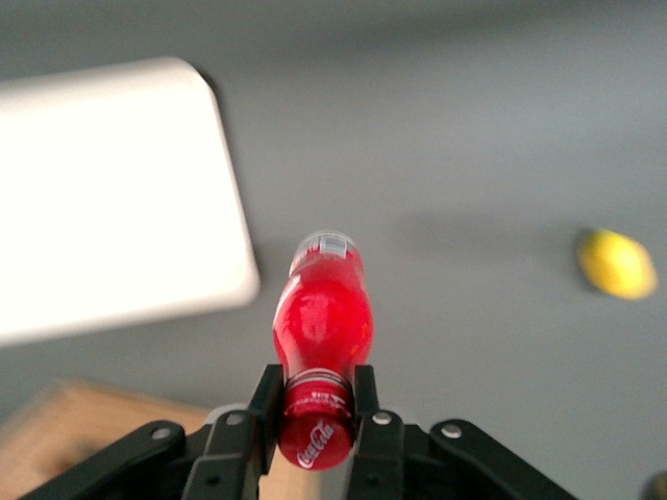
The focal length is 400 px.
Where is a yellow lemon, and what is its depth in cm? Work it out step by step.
Position in the image: (617, 265)
Endpoints: (606, 294), (625, 236)
Size in the image = sqrt((625 - 606)^2 + (294 - 236)^2) = 61 px
Real size ≈ 7.4 cm
Distance from the camera = focal length * real size / size in the image = 400 * 7.4 / 61 = 48.5 cm
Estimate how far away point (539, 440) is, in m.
0.586
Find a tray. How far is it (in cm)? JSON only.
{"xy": [105, 197], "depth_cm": 44.8}
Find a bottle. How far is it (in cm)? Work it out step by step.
Position in the image: (322, 321)
Endpoints: (276, 350), (370, 350)
Size in the image = 370 - 276 = 94 px
Real size ≈ 4.3 cm
Distance from the camera = focal length * real size / size in the image = 400 * 4.3 / 94 = 18.3 cm
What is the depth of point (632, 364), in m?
0.556
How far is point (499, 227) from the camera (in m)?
0.485
